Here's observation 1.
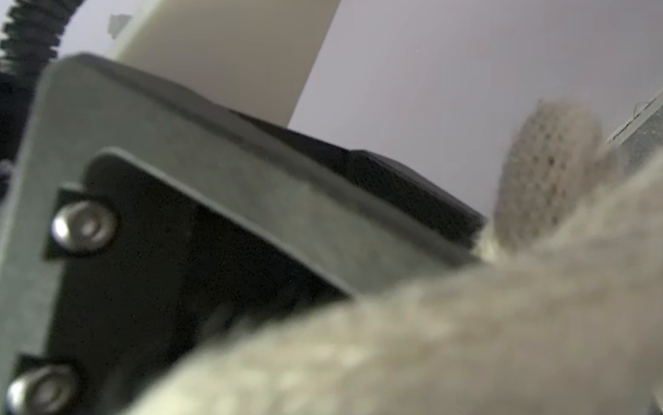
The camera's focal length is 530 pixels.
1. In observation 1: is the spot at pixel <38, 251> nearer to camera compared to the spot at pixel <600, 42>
yes
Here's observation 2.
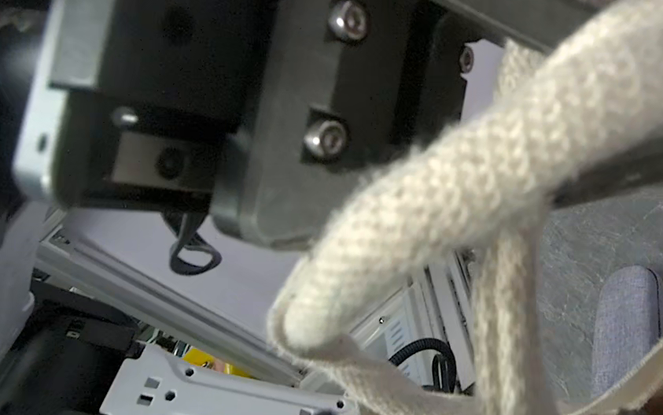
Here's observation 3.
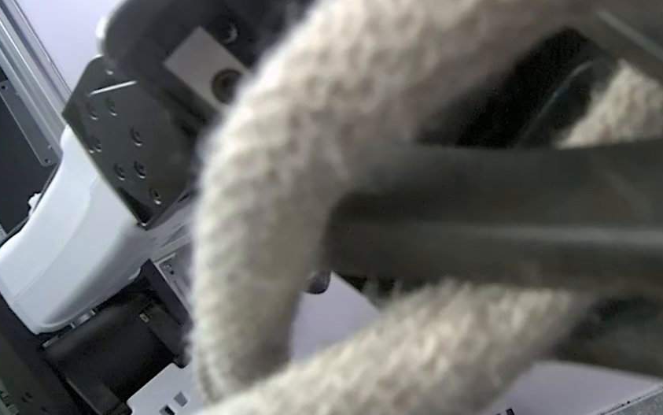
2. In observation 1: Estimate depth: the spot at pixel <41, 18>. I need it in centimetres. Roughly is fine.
13 centimetres
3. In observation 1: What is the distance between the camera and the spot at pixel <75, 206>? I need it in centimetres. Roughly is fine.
9 centimetres
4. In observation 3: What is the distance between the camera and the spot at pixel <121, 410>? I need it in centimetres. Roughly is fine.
36 centimetres
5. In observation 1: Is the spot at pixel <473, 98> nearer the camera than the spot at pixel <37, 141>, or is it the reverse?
the spot at pixel <37, 141>
